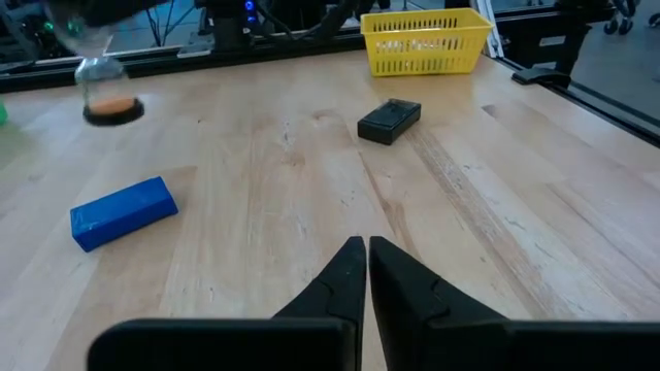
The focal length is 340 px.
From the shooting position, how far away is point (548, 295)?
16.9 cm

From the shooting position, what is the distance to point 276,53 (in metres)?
0.514

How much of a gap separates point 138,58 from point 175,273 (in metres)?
0.476

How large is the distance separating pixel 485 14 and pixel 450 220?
0.393 meters

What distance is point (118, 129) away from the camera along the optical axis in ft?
1.187

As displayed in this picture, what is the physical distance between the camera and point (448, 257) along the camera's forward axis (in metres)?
0.193

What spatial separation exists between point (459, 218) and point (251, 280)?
13.5cm

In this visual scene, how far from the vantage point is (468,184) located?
244mm

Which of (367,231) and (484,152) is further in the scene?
(484,152)

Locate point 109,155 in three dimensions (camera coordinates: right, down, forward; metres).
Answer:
(-0.213, -0.032, 0.317)

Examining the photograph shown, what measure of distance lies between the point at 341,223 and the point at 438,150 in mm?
117

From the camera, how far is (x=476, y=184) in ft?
0.799

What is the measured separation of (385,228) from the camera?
215 millimetres

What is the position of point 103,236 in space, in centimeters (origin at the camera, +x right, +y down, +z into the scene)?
(-15.0, 3.1, 21.8)

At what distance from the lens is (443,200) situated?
0.763ft

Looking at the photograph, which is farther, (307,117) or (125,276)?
(307,117)

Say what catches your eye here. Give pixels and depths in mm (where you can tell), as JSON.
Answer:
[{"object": "black block", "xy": [389, 120], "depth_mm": 299}, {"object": "yellow mesh tray", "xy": [425, 41]}]

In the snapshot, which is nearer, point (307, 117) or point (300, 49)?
point (307, 117)
